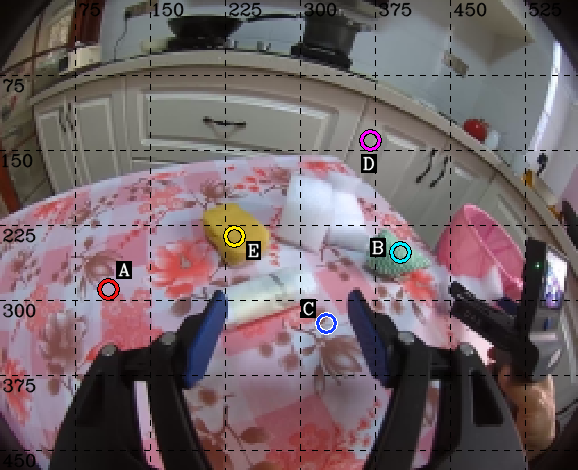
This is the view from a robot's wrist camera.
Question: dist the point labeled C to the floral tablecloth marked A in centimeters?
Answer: 22.1 centimeters

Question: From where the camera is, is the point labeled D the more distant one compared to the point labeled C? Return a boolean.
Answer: True

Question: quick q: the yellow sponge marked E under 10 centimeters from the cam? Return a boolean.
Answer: False

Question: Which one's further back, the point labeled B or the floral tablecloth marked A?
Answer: The point labeled B

